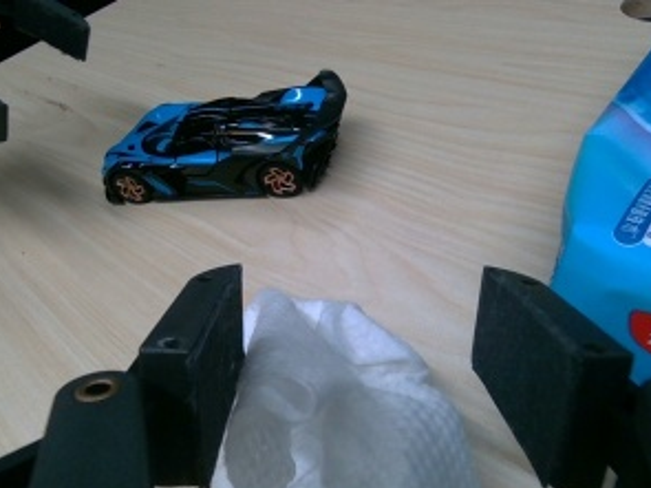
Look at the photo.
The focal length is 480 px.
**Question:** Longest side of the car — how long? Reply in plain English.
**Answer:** About 133 mm, I think.

